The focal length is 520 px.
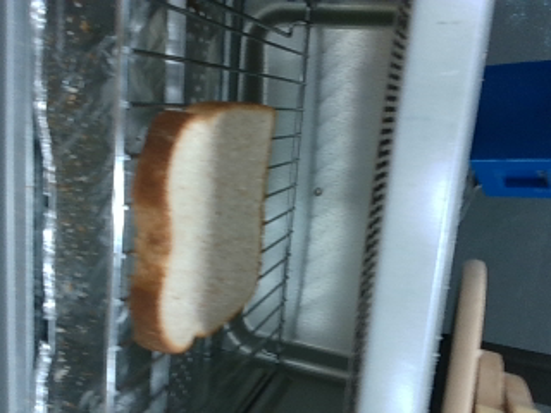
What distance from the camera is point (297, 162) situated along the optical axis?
0.41m

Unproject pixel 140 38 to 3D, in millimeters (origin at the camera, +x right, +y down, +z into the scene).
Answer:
(-77, -89, 285)

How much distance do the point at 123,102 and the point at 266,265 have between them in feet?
0.86

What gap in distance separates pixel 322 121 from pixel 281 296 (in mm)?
144

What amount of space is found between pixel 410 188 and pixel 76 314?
18.7 cm

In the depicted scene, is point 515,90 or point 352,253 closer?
point 515,90

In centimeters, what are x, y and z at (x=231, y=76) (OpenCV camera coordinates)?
(-3.8, -9.3, 38.4)

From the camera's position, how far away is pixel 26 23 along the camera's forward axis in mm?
192

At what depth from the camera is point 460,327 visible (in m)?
0.26

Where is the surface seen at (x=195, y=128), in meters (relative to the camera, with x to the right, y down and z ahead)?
(-0.033, -0.028, 0.197)

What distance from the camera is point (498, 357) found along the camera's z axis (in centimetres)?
30.2

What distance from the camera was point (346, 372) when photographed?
409 mm

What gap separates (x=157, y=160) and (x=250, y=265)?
4.01 inches

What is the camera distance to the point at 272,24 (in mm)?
381

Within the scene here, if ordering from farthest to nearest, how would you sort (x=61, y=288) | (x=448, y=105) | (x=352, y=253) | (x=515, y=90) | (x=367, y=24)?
(x=352, y=253), (x=367, y=24), (x=61, y=288), (x=515, y=90), (x=448, y=105)

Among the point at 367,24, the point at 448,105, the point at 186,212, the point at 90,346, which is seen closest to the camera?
the point at 448,105

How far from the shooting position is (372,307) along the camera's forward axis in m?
0.19

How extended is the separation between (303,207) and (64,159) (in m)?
0.21

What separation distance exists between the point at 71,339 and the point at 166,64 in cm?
15.5

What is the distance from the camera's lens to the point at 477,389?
0.27m

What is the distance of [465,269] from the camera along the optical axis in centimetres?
28.7

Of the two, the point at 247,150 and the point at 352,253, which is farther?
the point at 352,253
